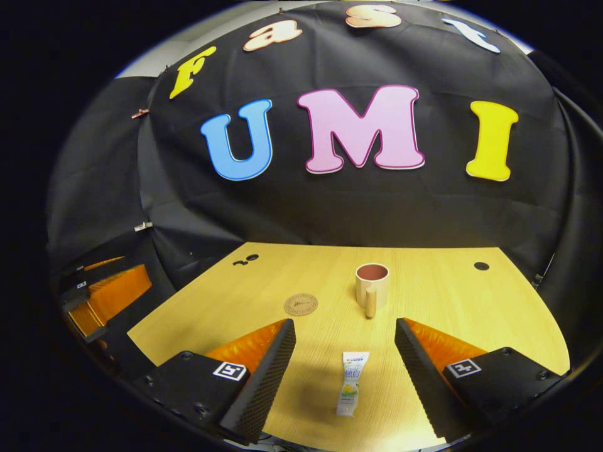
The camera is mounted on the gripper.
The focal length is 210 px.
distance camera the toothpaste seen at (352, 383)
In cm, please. 23.4cm
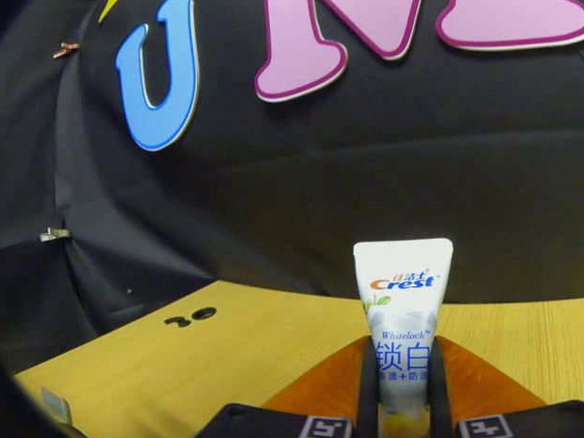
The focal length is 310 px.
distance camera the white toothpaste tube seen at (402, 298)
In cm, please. 12.8cm
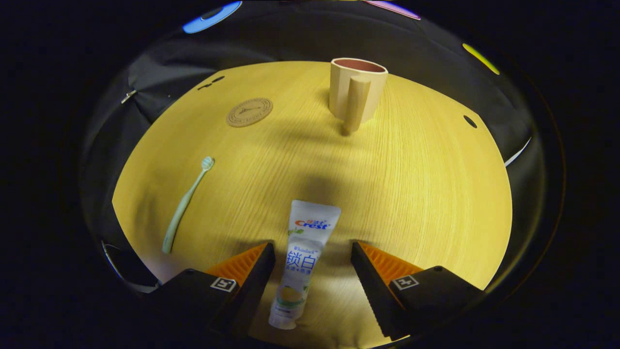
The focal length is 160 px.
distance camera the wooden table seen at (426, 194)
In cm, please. 16.2cm
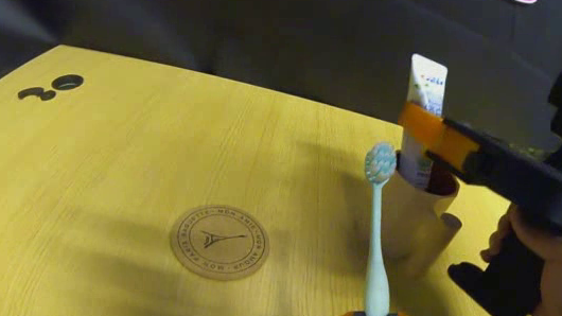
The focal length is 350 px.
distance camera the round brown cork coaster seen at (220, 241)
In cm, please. 28.0cm
